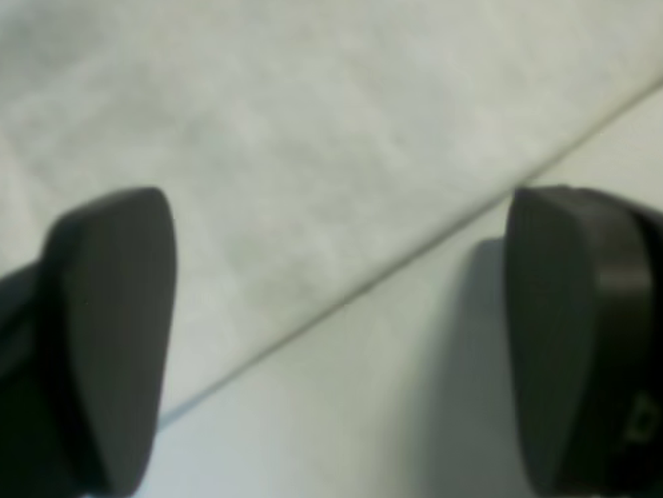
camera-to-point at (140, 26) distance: 139mm
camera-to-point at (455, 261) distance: 122mm
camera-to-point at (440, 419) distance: 121mm
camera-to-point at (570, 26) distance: 120mm
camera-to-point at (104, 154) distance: 140mm
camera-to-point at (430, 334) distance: 122mm
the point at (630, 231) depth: 78mm
